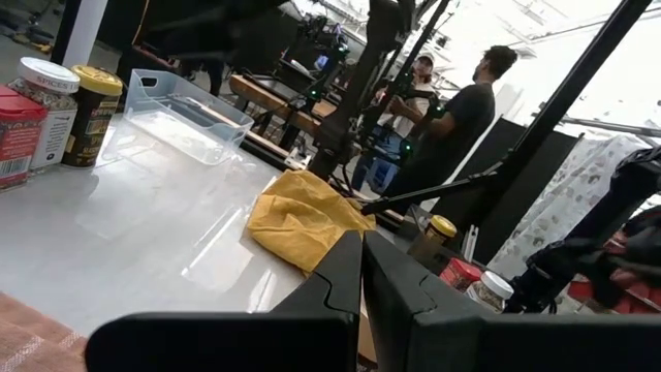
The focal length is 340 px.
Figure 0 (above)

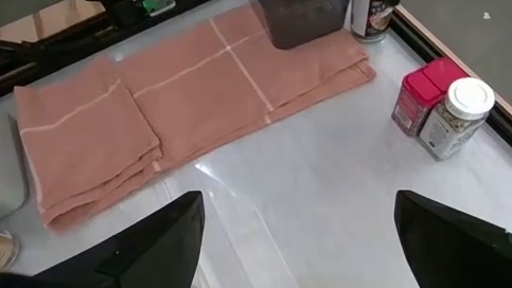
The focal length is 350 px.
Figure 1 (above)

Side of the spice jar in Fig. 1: right.
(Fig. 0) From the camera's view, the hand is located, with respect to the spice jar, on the right.
